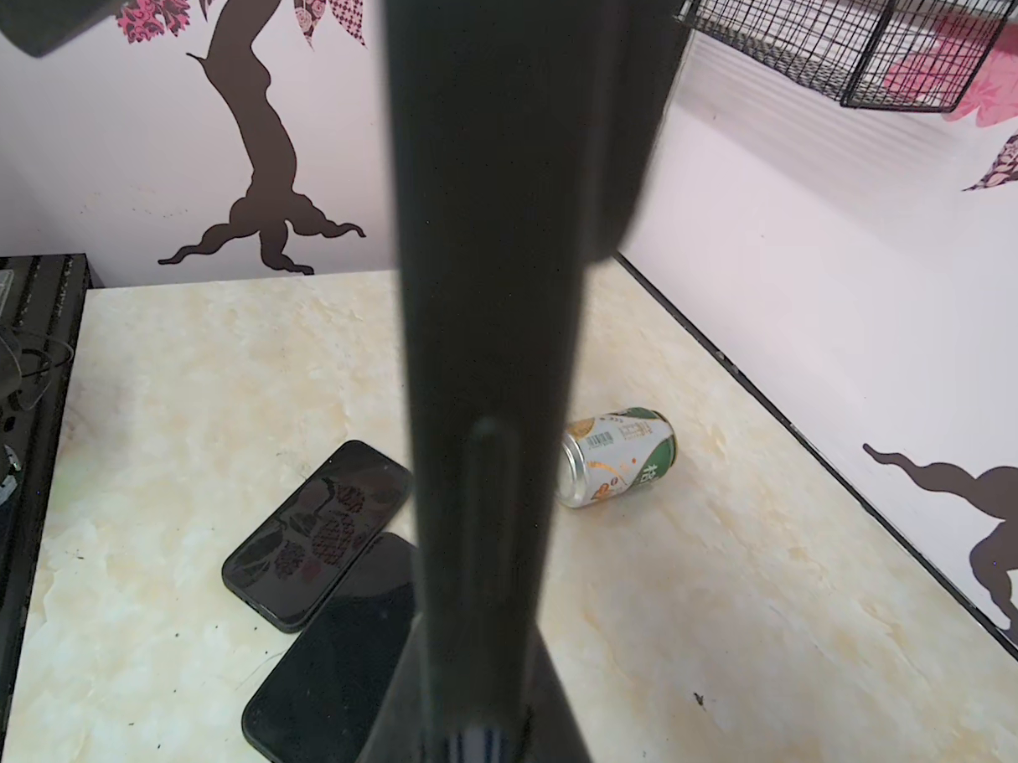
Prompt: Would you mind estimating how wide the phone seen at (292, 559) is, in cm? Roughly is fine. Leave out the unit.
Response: 7

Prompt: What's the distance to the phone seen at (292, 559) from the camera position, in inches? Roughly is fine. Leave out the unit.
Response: 16

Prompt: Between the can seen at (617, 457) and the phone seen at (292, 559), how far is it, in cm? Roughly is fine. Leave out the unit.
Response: 27

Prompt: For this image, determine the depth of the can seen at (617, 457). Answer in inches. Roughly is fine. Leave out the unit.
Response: 19

